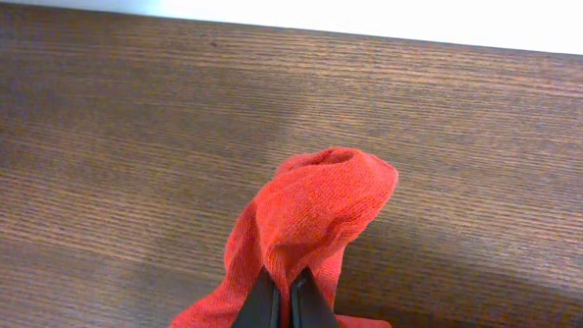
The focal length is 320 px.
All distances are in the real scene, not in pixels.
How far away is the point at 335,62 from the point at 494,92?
9.0 cm

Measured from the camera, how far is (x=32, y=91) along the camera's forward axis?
0.660 feet

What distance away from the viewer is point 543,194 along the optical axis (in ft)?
0.54

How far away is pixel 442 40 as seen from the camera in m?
0.19

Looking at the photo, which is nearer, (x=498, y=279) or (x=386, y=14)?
(x=498, y=279)

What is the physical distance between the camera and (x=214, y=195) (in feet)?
0.58

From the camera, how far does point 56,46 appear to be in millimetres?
207

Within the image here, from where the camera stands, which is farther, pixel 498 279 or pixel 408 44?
pixel 408 44

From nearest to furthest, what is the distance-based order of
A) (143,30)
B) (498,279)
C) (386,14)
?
1. (498,279)
2. (386,14)
3. (143,30)

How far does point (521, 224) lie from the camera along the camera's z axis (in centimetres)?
16.2

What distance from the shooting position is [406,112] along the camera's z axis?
0.586 ft

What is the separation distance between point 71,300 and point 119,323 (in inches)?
1.22

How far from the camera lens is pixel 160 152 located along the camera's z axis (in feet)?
0.61

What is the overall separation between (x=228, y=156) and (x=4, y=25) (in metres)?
0.18

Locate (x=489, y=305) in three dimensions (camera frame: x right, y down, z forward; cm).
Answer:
(9.7, 7.0, 15.5)

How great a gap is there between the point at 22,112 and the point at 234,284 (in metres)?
0.19

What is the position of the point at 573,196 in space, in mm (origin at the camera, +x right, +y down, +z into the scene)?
(145, 17, 162)

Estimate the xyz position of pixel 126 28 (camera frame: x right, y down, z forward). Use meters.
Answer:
(-0.107, -0.087, 0.205)

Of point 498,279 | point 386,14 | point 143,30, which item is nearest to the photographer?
point 498,279

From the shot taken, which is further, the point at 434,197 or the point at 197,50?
the point at 197,50

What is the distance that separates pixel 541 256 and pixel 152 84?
0.767ft

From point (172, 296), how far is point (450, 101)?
0.609ft

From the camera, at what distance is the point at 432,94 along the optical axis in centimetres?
17.9
